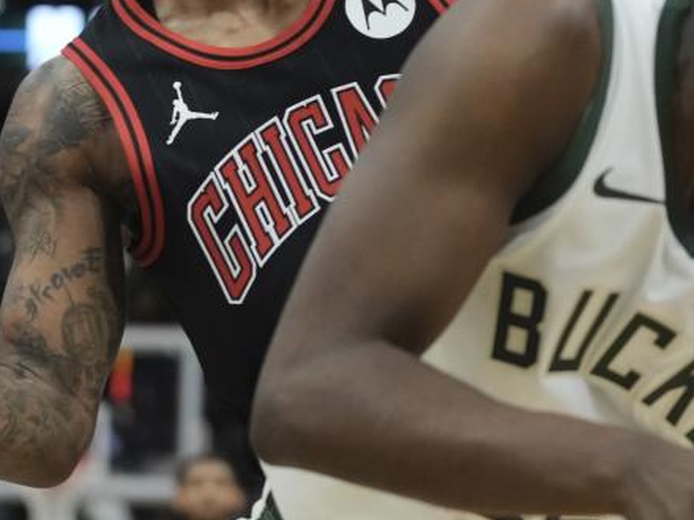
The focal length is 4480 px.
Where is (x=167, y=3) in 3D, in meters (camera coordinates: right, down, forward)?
(-0.33, -0.48, 8.38)

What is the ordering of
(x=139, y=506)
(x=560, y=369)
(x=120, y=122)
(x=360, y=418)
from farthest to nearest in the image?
1. (x=139, y=506)
2. (x=120, y=122)
3. (x=560, y=369)
4. (x=360, y=418)

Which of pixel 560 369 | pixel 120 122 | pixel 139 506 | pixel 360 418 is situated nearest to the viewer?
pixel 360 418

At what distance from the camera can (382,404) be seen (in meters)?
5.10

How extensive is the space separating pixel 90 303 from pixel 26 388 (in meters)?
0.32

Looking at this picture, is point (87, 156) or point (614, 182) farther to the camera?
point (87, 156)

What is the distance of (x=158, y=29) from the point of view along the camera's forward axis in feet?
27.0

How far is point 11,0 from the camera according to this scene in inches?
1771

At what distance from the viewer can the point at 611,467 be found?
485 cm

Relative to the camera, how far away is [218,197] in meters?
7.87

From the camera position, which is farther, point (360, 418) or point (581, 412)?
point (581, 412)

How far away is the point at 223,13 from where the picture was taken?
27.3ft

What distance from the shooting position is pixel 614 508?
4843 millimetres

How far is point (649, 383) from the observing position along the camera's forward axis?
6111 mm

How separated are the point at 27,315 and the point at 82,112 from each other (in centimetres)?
41

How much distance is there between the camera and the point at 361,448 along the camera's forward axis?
5133mm

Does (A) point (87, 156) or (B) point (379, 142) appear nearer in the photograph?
(B) point (379, 142)

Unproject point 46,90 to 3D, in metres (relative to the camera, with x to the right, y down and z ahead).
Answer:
(-0.54, -0.31, 8.14)

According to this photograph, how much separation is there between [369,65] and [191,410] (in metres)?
21.8

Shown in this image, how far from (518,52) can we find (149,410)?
82.5ft

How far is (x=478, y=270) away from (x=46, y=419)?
2286 mm

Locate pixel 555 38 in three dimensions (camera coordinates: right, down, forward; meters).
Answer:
(0.26, -0.28, 5.65)

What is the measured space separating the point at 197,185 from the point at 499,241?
239 cm
